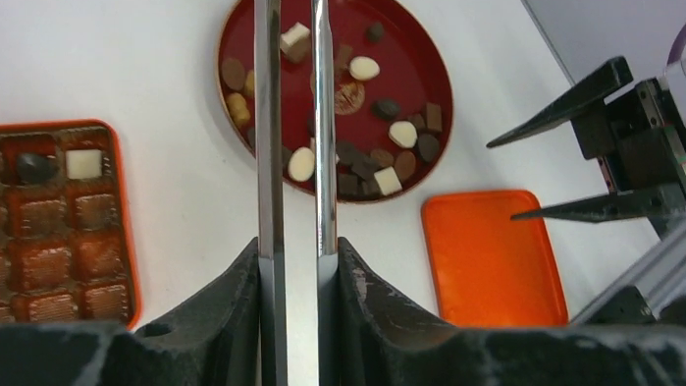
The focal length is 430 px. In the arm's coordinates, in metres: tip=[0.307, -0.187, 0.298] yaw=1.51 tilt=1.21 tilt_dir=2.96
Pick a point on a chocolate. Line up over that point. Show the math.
Chocolate: at (234, 76)
Spot straight below the gripper: (212, 296)
Offset right in the picture ~ 0.006 m
Offset up in the picture ~ 0.230 m
Picture right, in the arm's axes = (cos(yaw), sin(yaw)) = (cos(1.51), sin(1.51)) = (0.061, 0.998)
Picture up, in the arm's axes = (-sin(yaw), cos(yaw)) = (-0.998, 0.061)
Move = offset right * picture right + offset up * picture up = 0.006 * (0.061, 0.998) + 0.230 * (-0.998, 0.061) = (-0.229, 0.020) m
Goal = tip + move = (0.307, -0.187) + (-0.229, 0.020) = (0.078, -0.167) m
Distance to move = sqrt((-0.229)**2 + 0.020**2) = 0.230 m
Lined up to begin with (within 0.02 m)? 0.230 >= 0.02, so no
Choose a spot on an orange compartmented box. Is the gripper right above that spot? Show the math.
Orange compartmented box: at (9, 250)
Spot straight below the gripper: (212, 296)
Offset right in the picture ~ -0.171 m
Offset up in the picture ~ 0.033 m
Picture right, in the arm's axes = (cos(yaw), sin(yaw)) = (cos(1.51), sin(1.51)) = (0.061, 0.998)
Picture up, in the arm's axes = (-sin(yaw), cos(yaw)) = (-0.998, 0.061)
Move = offset right * picture right + offset up * picture up = -0.171 * (0.061, 0.998) + 0.033 * (-0.998, 0.061) = (-0.043, -0.169) m
Goal = tip + move = (0.307, -0.187) + (-0.043, -0.169) = (0.264, -0.356) m
Distance to move = sqrt((-0.043)**2 + (-0.169)**2) = 0.174 m
Lined up (within 0.02 m)? 0.174 >= 0.02, so no
